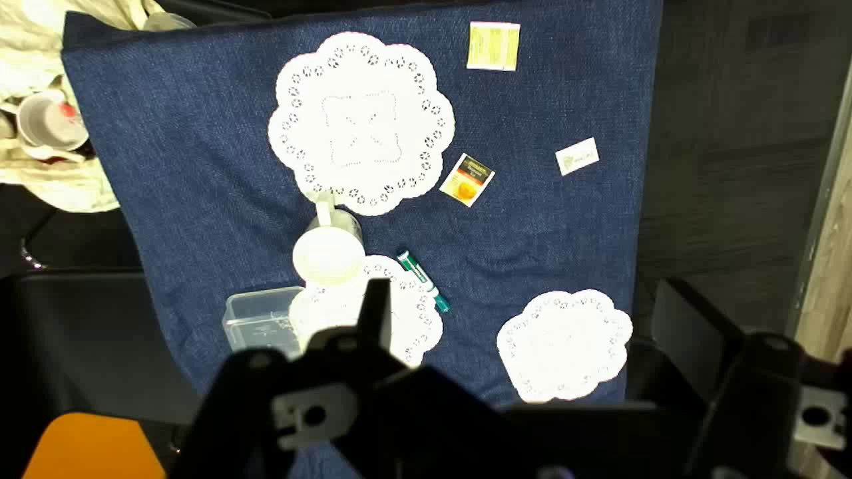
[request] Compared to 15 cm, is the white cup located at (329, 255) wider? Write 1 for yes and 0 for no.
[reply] 0
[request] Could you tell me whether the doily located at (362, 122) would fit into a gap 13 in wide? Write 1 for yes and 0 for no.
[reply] 1
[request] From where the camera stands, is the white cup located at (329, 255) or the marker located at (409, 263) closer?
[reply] the white cup
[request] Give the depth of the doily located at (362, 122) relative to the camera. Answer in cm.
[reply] 66.3 cm
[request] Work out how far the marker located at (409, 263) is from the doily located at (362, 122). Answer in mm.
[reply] 231 mm
